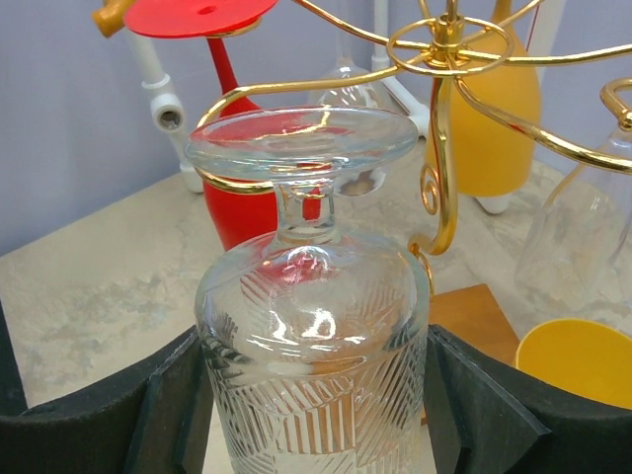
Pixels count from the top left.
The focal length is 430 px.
**Question:** Taking depth into account, what's the distance between pixel column 9, row 188 and pixel column 282, row 267?
[A] 318 mm [B] 615 mm
**Answer:** B

**Question:** Depth check: which is nearer the camera, pixel column 9, row 188 or pixel column 140, row 417?
[A] pixel column 140, row 417 [B] pixel column 9, row 188
**Answer:** A

**Question:** If I drew a straight line from pixel column 140, row 417 to pixel column 626, row 363, how long would it be?
[A] 449 mm [B] 1080 mm [C] 289 mm [D] 696 mm
**Answer:** C

**Question:** Estimate the extra distance from the camera to pixel column 571, row 343 compared with pixel column 305, row 332.
[A] 36 mm [B] 79 mm [C] 173 mm
**Answer:** C

**Question:** What's the z-distance of pixel column 282, row 267 from the camera?
[A] 298 mm [B] 108 mm [C] 180 mm
**Answer:** B

**Question:** how about pixel column 176, row 162, is it farther than 1000 mm from the camera
[A] Yes [B] No
**Answer:** B

**Question:** depth of pixel column 626, row 363
[A] 255 mm [B] 515 mm
**Answer:** A

**Question:** Tell me the distance between pixel column 571, row 343 and pixel column 305, row 332.
[A] 247 mm [B] 158 mm
**Answer:** A

